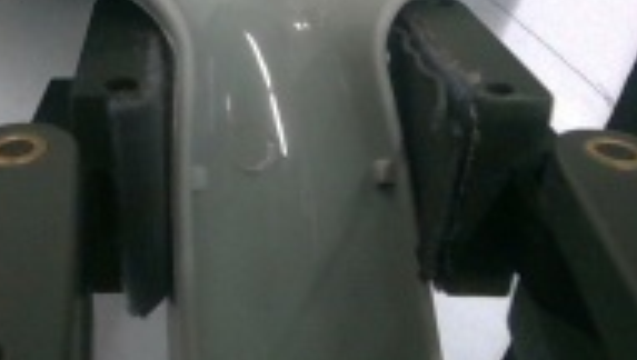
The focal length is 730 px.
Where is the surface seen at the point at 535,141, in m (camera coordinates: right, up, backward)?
(0.024, 0.005, -0.085)

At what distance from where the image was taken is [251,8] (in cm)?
9.4

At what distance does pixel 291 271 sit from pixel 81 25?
0.054 metres

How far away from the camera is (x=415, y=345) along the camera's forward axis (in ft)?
0.286

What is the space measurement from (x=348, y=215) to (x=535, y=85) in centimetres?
2.6

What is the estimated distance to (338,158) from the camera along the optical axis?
0.091 meters

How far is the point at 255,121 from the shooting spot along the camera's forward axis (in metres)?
0.090

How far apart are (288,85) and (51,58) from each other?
0.042 metres

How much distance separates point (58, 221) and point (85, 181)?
0.58 inches

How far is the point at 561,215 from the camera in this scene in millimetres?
79

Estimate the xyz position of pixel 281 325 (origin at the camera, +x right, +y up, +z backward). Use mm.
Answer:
(-4, -16, -85)

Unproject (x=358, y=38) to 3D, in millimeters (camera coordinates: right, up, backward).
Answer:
(5, 19, -95)

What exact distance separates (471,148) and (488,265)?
0.017 meters

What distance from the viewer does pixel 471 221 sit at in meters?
0.088

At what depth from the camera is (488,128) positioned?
0.271 feet

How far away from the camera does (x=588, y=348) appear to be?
0.074 meters

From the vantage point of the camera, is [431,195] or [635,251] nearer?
[635,251]

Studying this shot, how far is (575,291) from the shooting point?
0.077m

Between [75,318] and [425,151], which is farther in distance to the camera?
[425,151]

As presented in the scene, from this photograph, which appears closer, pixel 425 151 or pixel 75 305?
pixel 75 305
